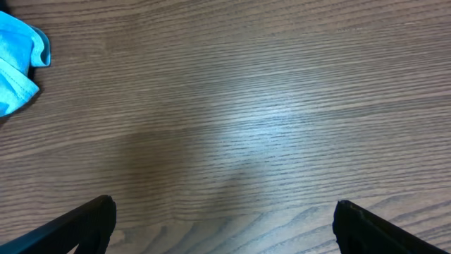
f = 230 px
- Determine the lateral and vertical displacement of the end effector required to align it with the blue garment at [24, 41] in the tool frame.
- left: 7.1 in and up: 2.0 in
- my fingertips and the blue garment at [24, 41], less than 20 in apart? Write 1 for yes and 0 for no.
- 1
